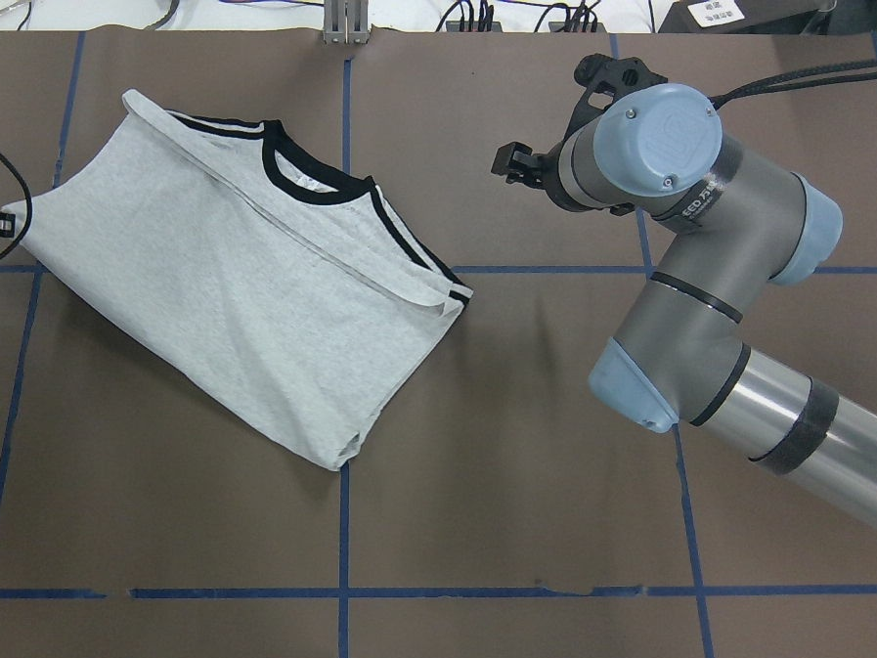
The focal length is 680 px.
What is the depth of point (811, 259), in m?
0.508
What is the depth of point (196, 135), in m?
0.932
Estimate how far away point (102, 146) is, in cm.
94.7
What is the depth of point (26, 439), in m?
0.817
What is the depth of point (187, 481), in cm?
79.8
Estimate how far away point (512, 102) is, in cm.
99.3
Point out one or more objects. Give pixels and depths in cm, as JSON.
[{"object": "aluminium frame post", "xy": [345, 21], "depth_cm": 99.1}]
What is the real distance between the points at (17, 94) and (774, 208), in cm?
97.6
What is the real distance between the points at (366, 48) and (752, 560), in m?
0.855
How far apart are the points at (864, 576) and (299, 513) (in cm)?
64.1
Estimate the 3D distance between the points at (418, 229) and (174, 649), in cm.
59.0
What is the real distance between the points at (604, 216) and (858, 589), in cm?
53.0
